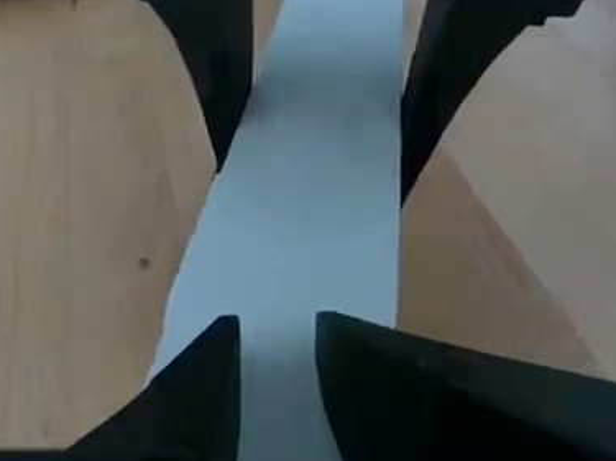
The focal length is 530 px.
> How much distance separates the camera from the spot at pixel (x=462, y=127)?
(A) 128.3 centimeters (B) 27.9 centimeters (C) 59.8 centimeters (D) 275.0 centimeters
(B) 27.9 centimeters
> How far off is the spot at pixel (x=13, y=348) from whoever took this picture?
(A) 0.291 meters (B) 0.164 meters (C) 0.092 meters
(B) 0.164 meters
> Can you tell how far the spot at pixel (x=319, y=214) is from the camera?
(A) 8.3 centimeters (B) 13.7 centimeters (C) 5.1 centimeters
(B) 13.7 centimeters
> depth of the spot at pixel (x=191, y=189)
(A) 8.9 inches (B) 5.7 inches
(A) 8.9 inches
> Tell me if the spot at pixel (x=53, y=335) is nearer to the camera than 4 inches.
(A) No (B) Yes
(A) No
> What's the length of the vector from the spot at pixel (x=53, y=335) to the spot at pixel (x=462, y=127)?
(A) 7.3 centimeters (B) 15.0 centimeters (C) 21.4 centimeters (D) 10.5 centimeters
(C) 21.4 centimeters
